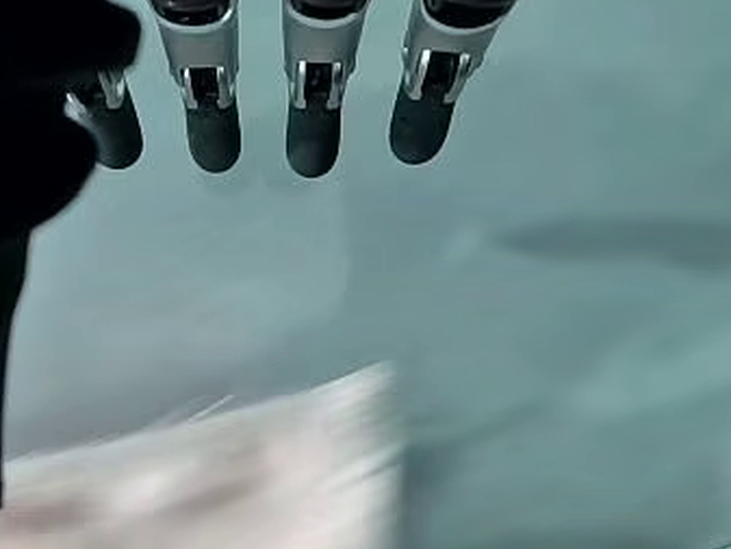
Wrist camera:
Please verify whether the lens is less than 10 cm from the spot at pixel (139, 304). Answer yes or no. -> no
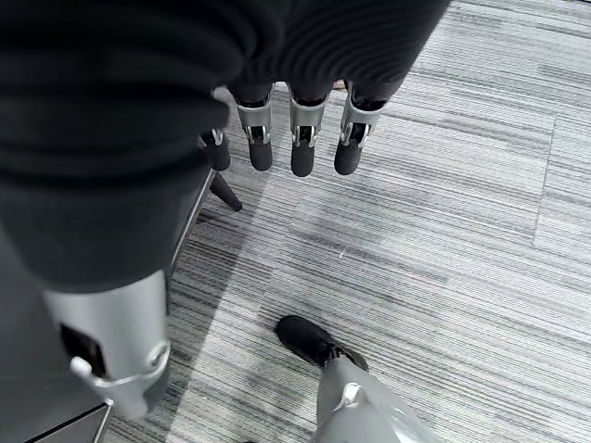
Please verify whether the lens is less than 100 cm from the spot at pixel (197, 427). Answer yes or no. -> yes
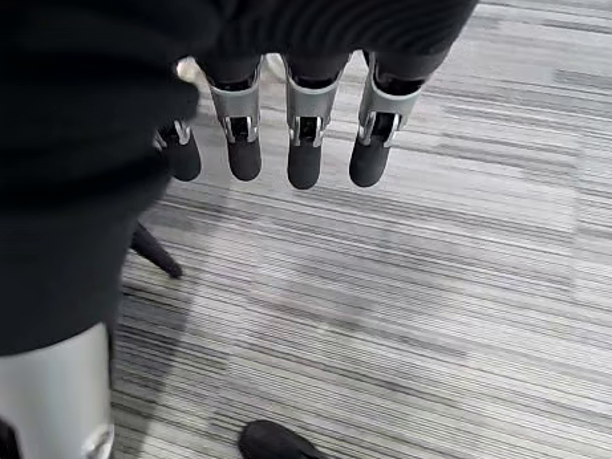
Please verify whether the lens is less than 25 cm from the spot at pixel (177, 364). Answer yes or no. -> no
